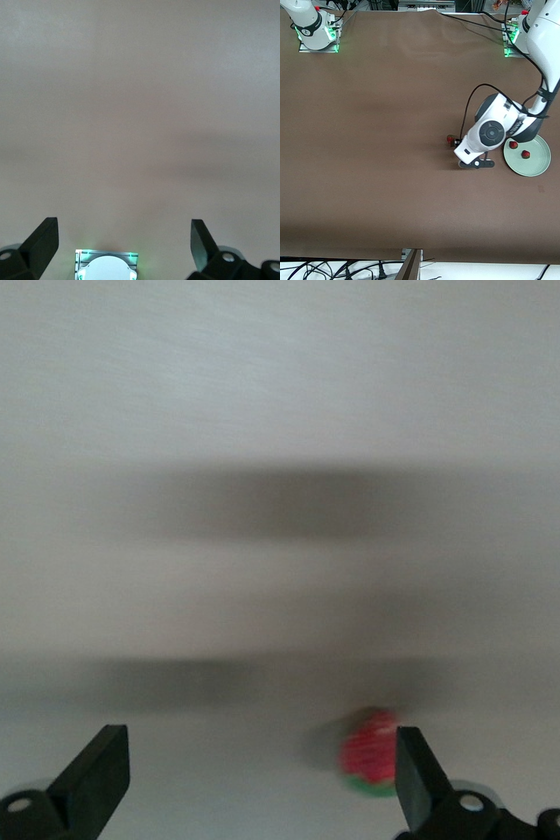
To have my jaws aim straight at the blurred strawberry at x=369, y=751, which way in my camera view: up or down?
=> down
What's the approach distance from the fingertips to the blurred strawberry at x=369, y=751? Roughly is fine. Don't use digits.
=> thirty-nine millimetres
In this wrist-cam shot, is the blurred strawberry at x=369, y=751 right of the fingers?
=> yes
